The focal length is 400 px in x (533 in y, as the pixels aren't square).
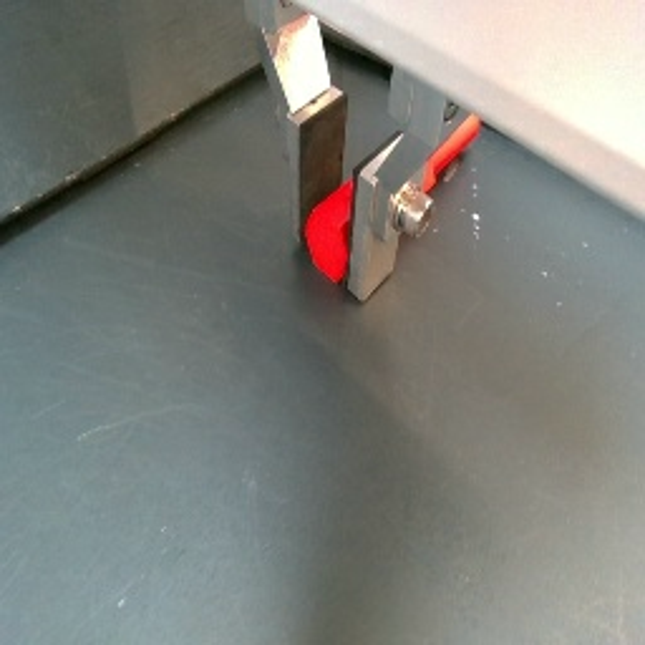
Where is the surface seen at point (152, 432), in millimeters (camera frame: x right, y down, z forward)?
(-48, 24, 116)

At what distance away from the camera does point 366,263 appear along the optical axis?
13.4 cm

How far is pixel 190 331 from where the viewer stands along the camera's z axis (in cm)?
13.5

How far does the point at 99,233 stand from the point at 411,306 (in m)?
0.13

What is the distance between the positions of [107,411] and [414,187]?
0.11 meters

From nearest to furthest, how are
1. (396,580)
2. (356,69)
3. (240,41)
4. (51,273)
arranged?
(396,580) < (51,273) < (240,41) < (356,69)

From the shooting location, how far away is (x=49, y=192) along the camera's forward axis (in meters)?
0.16

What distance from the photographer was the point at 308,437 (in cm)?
11.6

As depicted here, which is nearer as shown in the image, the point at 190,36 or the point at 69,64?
the point at 69,64

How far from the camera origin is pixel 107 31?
175 mm

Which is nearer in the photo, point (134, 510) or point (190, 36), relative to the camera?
point (134, 510)

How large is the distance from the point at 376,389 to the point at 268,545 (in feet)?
0.16

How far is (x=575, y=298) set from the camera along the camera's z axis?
14.6cm

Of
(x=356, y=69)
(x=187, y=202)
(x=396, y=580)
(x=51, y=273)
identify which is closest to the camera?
(x=396, y=580)

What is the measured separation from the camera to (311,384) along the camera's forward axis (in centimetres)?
12.5

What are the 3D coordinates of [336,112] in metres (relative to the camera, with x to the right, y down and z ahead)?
(0.008, -0.059, 0.145)

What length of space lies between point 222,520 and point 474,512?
6.7 cm

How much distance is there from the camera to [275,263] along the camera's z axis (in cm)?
15.3

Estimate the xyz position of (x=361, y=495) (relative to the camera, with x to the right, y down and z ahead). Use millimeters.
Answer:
(13, 35, 107)

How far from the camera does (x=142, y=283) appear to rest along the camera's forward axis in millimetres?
146

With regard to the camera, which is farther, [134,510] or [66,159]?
[66,159]

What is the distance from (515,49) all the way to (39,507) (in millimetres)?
132

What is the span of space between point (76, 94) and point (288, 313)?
0.12 meters
